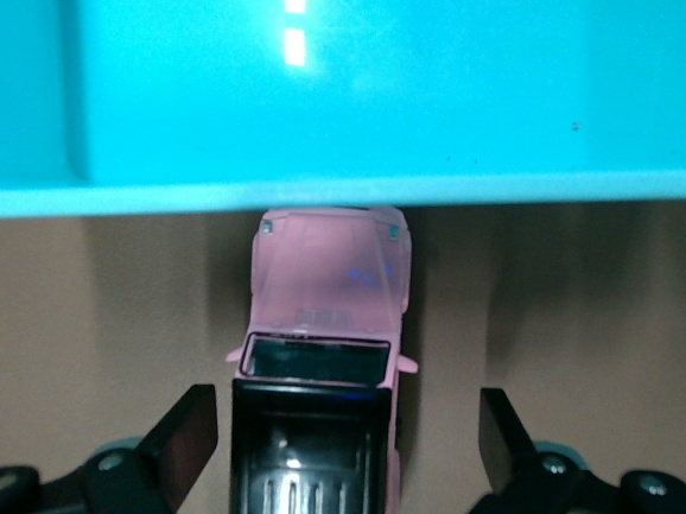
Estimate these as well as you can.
Wrist image vertical direction from the tool axis for the pink jeep toy located at (315, 386) = up
the turquoise bin located at (215, 77) left/right from fingers (m; positive means right) = -0.05
gripper-frame up/down to the turquoise bin located at (215, 77) (m; use signs: + is down) = -0.11
forward distance from fingertips along the approach axis to the turquoise bin located at (215, 77) (m) = 0.02
